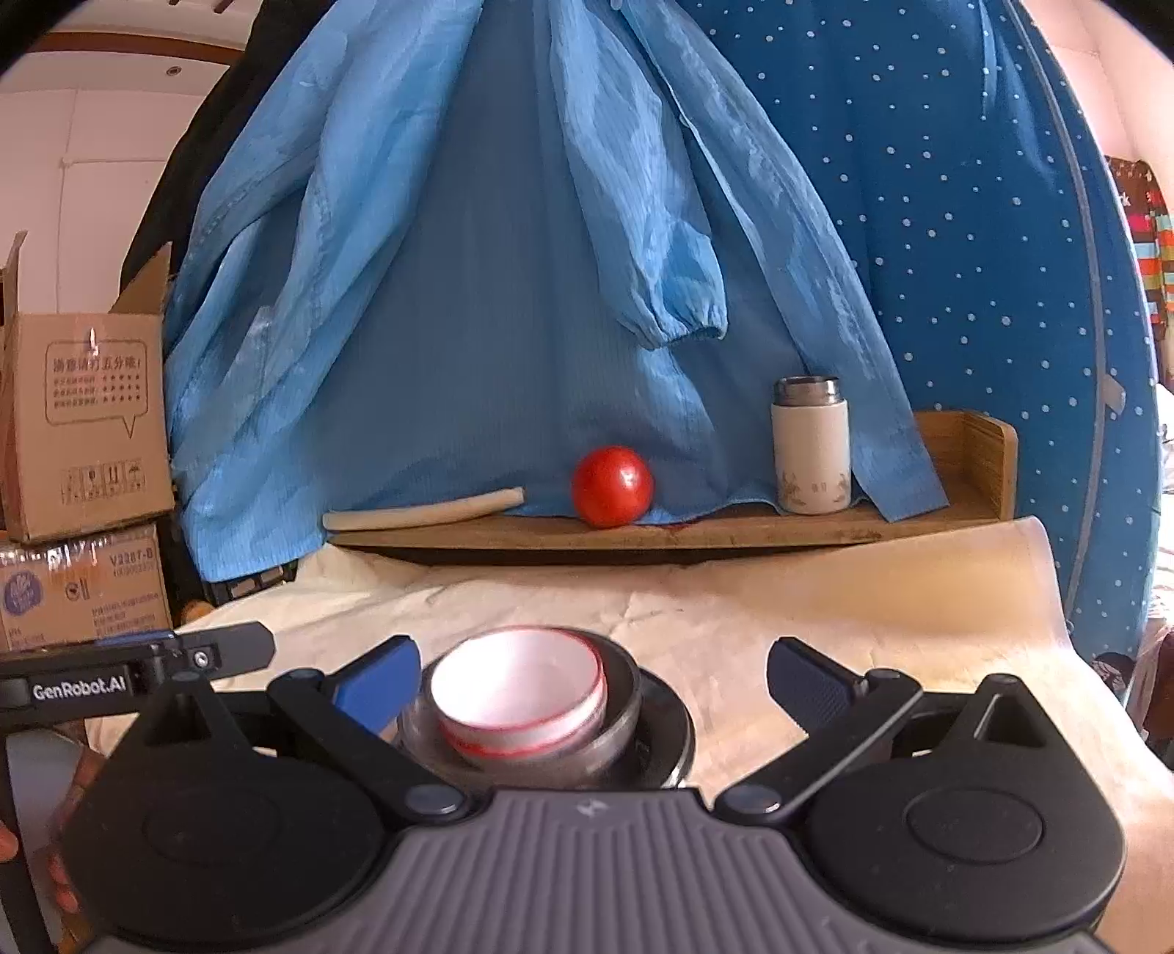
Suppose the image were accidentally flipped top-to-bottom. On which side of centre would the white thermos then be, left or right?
right
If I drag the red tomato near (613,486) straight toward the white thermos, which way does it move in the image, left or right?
right
